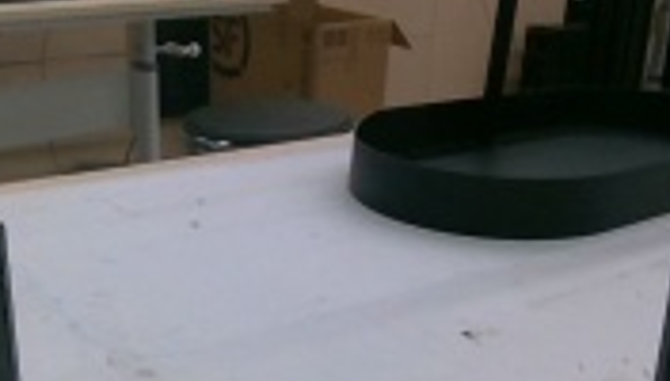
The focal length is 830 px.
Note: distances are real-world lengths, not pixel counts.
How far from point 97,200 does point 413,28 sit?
239.6cm

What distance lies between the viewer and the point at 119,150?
6.300 ft

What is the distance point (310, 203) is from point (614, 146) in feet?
0.908

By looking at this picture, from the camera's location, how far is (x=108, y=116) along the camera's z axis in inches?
74.53

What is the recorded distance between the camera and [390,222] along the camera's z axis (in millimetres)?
464

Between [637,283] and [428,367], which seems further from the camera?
[637,283]

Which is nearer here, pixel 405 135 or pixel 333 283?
pixel 333 283

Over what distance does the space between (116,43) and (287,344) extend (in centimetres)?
167.3

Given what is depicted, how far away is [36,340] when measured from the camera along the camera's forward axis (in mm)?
295

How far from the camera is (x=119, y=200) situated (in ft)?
1.591

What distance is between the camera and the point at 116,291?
0.348 meters

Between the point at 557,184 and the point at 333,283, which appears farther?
the point at 557,184

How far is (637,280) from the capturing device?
15.78 inches

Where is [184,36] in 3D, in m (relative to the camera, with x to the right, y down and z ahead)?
(-0.390, -0.394, 2.118)

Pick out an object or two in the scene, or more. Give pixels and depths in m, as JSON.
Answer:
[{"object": "tray", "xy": [569, 184], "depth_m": 0.428}]

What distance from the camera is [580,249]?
44.1cm

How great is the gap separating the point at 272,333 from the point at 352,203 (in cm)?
19.2

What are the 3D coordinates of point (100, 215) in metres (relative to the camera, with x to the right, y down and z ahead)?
(-0.132, 0.014, 0.455)
